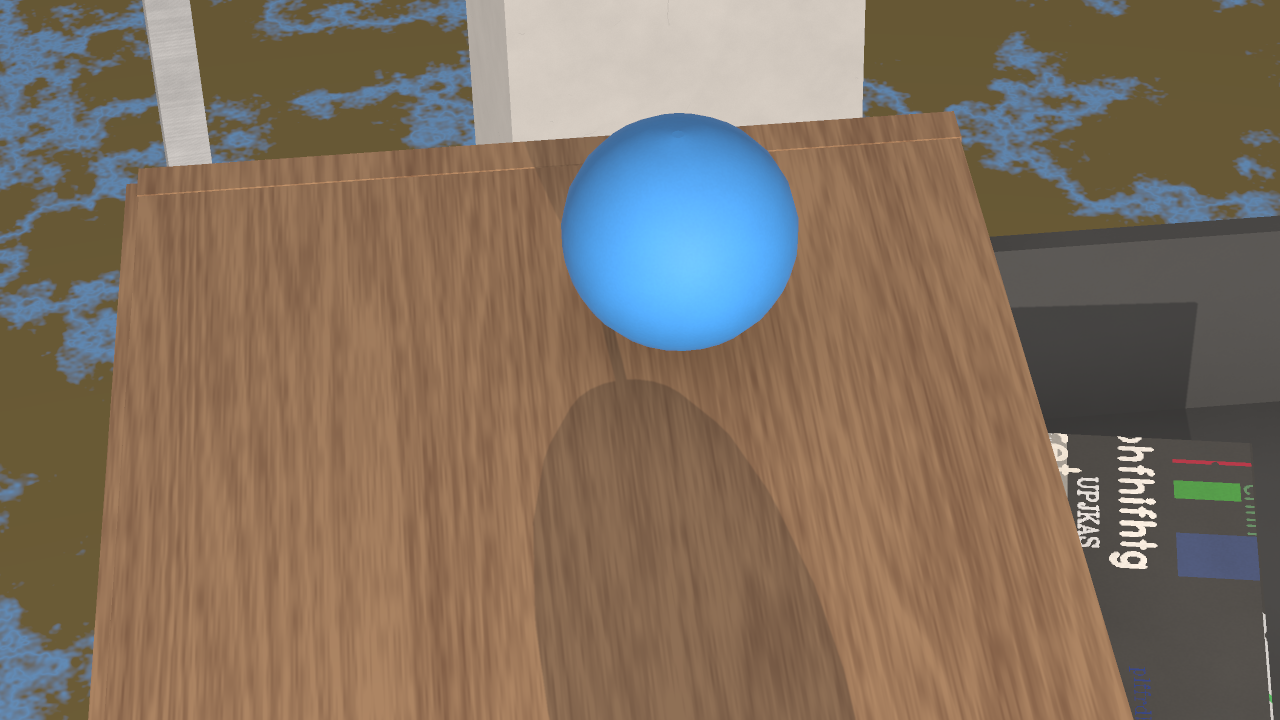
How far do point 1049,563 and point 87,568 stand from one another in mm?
1686

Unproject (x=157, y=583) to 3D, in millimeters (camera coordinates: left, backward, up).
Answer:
(126, -794, -59)

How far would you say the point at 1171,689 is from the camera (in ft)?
2.61

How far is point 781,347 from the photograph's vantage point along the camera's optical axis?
0.86 m

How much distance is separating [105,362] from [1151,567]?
1.85 m

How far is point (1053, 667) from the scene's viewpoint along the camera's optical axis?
2.501 feet

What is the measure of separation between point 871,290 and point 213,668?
23.1 cm

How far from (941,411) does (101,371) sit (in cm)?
181.6

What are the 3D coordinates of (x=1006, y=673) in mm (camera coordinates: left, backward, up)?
(-92, -761, -79)

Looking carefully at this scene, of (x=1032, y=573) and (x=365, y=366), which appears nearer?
(x=1032, y=573)

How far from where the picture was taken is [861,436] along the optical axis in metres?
0.83

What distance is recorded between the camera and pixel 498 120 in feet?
7.47

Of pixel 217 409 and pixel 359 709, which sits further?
pixel 217 409

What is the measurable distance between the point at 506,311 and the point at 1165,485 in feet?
0.64

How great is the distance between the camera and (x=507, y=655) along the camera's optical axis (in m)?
0.77

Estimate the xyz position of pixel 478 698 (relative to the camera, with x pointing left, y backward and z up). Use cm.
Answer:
(4.0, -75.9, -8.5)

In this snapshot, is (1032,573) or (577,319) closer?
(1032,573)

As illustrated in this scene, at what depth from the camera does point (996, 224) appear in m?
2.71

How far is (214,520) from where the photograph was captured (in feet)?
2.67

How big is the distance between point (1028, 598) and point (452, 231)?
0.23 m

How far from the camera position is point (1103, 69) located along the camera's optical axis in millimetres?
2893
